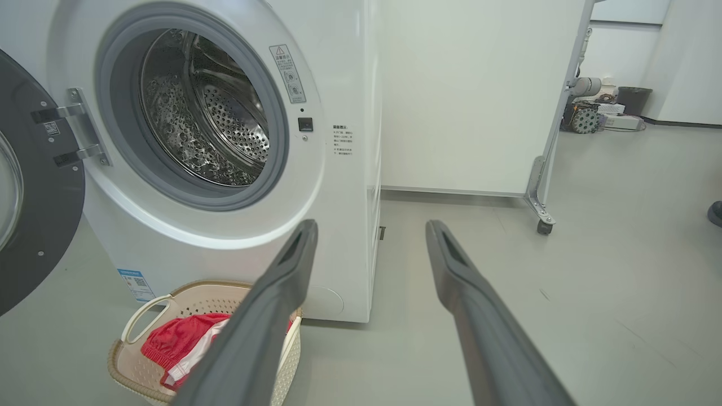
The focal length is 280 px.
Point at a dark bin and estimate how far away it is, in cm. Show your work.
Position in the image: (634, 98)
Opposite edges: (616, 98), (646, 102)
Size in pixels = sqrt((646 - 616)^2 + (102 - 98)^2) = 30 px
Physical size: about 28.3 cm
Depth = focal length * physical size / size in pixels = 280 * 28.3 / 30 = 264.1 cm
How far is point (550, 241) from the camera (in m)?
0.917
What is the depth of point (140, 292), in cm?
64.5
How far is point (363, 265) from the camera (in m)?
0.535
